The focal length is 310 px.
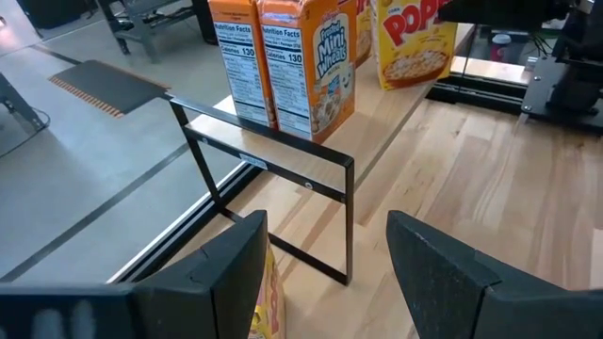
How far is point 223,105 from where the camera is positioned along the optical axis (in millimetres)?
339

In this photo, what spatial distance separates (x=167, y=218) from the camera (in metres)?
1.553

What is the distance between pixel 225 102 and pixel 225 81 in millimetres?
2472

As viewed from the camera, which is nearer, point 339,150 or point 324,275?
point 339,150

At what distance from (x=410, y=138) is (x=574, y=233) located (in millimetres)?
239

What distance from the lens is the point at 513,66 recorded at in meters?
0.620

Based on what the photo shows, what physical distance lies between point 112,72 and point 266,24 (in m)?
3.518

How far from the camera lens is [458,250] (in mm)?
74

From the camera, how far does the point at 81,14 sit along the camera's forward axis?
4.315 metres

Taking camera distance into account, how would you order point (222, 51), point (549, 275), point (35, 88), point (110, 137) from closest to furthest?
point (222, 51) < point (549, 275) < point (110, 137) < point (35, 88)

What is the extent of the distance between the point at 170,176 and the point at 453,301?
1912mm

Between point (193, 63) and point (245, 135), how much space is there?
9.999ft

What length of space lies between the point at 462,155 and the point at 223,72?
103.76 inches

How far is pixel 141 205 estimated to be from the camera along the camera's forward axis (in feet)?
5.392

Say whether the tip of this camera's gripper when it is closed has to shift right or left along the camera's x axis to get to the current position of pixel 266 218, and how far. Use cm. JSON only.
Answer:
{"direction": "left", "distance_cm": 2.3}

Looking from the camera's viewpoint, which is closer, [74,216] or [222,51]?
[222,51]

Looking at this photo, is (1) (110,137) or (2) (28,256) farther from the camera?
(1) (110,137)

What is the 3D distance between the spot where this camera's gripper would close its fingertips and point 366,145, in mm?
174

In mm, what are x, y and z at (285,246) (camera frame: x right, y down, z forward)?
(-23, 91, 375)

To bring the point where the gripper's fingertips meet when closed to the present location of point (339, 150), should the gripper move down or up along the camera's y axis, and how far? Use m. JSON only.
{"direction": "up", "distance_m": 0.039}

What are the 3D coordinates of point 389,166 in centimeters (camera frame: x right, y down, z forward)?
(12.9, -0.9, 45.7)

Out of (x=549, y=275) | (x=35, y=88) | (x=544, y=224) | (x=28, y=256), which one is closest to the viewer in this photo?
(x=549, y=275)

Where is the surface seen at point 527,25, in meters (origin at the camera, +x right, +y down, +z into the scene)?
(0.192, -0.126, 0.260)

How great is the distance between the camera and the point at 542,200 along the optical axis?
384mm

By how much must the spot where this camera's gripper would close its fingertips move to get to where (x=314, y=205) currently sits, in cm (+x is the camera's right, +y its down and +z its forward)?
(0.5, 2.7, 30.9)

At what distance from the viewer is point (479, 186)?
1.345 ft

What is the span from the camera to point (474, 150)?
0.463 m
